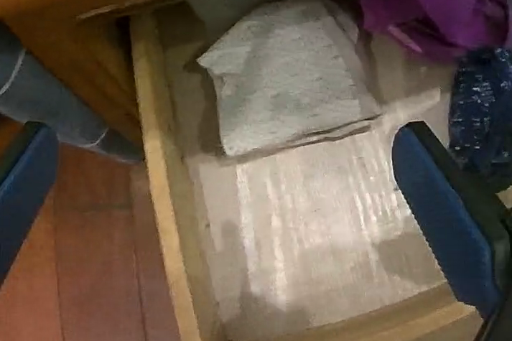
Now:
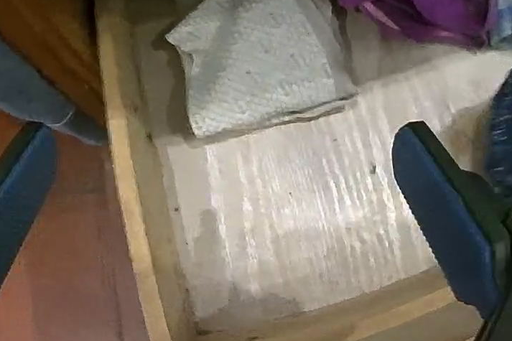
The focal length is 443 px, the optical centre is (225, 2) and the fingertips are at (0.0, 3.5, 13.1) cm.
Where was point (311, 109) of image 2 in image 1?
[338, 128]
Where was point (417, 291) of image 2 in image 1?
[437, 303]
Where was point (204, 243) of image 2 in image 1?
[228, 256]
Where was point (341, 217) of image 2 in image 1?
[366, 233]
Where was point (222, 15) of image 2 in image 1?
[252, 40]
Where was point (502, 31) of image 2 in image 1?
out of view
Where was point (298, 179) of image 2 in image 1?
[325, 196]
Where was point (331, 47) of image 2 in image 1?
[356, 69]
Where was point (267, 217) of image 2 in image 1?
[295, 232]
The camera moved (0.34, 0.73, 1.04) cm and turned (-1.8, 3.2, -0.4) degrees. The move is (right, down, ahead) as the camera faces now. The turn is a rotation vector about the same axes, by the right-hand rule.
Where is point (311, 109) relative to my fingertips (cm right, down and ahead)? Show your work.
Match in image 1: (338, 128)
Lens distortion: small
With the camera's turn undone = (338, 128) rotated by (1.8, -3.2, 0.4) degrees = (310, 112)
Disparity in y = 112 - 109 = 3 px, too small to triangulate
Estimated depth: about 27.7 cm
Right of the camera: about 5.5 cm
Down from the camera: about 6.9 cm
From the fingertips = (right, down, depth) - fingertips = (5.5, 6.9, 27.7) - (0.0, 3.5, 13.1) = (5.5, 3.4, 14.6) cm
Between the fingers? no
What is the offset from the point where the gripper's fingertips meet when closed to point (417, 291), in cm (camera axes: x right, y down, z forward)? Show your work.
Match in image 1: (437, 303)
Lens distortion: too large to triangulate
Estimated depth: about 18.4 cm
Right of the camera: about 10.3 cm
Down from the camera: about 15.5 cm
From the fingertips = (right, down, depth) - fingertips = (10.3, 15.5, 18.4) - (0.0, 3.5, 13.1) = (10.3, 12.0, 5.3) cm
Between the fingers? no
